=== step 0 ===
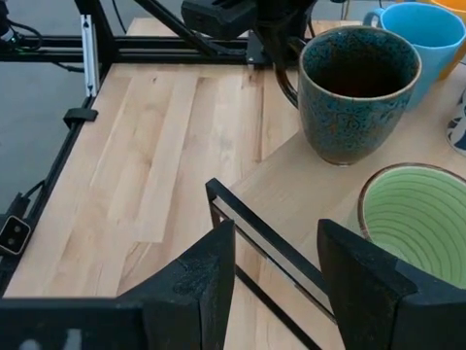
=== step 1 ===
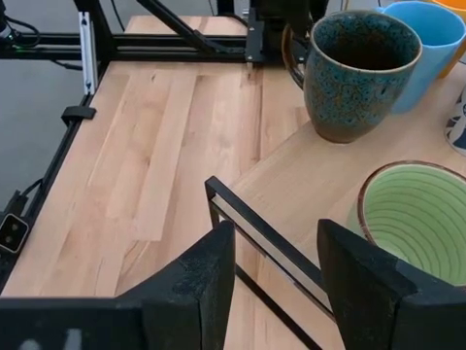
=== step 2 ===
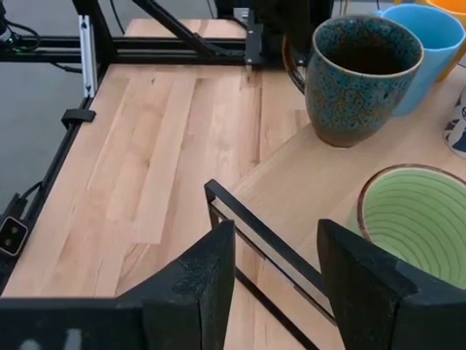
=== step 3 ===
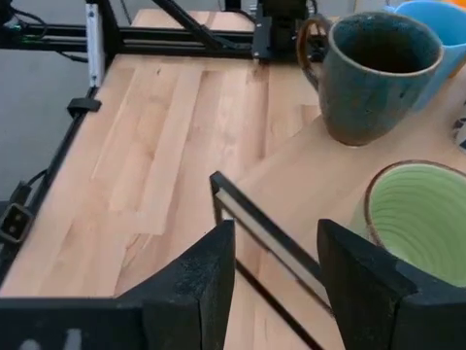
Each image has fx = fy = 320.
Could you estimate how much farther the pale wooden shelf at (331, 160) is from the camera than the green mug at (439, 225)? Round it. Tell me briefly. Roughly 5 inches.
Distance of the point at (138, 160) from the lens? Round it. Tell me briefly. Looks like 21 inches.
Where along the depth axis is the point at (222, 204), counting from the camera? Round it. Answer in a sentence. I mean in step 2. The camera is 12 inches from the point at (222, 204).
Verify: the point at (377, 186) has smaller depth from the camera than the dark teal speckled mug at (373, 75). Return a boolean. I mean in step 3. true
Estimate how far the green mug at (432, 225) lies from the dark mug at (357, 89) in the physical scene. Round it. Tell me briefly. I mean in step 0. 6 inches or so.
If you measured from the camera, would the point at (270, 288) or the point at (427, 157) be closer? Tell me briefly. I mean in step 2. Going with the point at (427, 157).
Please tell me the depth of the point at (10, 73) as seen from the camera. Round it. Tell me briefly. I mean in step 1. Maybe 81 inches.
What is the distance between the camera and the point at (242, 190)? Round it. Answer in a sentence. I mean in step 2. It's about 13 inches away.
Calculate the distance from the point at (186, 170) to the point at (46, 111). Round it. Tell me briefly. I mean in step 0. About 67 inches apart.
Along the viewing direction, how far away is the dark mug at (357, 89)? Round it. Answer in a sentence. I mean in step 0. The camera is 13 inches from the dark mug at (357, 89).
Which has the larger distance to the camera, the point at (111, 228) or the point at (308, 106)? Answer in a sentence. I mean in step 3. That's the point at (308, 106).
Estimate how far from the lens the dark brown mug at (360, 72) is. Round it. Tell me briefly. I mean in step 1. Roughly 10 inches from the viewpoint.
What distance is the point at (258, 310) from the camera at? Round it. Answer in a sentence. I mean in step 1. It's 16 inches away.
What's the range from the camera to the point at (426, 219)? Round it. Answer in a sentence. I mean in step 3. The depth is 9 inches.
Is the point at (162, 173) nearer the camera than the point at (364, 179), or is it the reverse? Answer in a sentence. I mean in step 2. The point at (364, 179) is the nearer one.
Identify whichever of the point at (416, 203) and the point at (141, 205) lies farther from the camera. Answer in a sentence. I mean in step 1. The point at (141, 205) is the farther one.
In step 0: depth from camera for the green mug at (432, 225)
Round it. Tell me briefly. 9 inches or so.
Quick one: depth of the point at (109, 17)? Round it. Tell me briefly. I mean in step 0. 27 inches.
